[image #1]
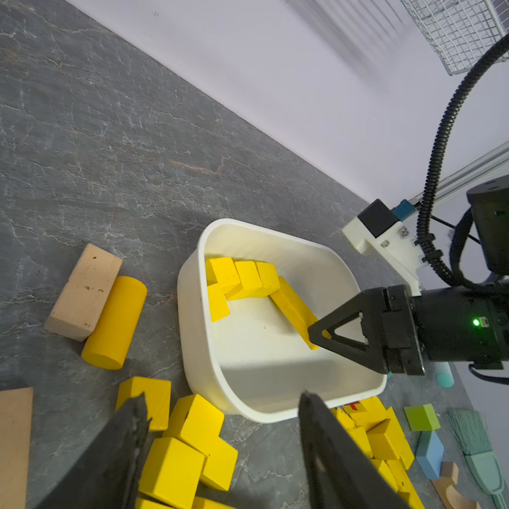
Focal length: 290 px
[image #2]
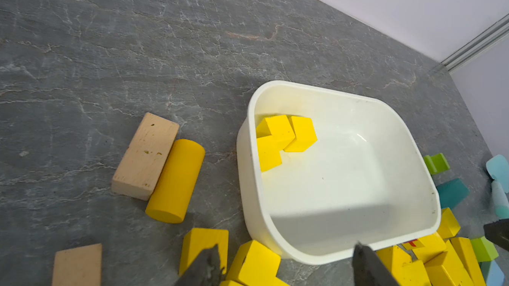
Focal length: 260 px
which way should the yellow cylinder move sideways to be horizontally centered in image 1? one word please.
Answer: right
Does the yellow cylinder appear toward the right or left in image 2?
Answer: left
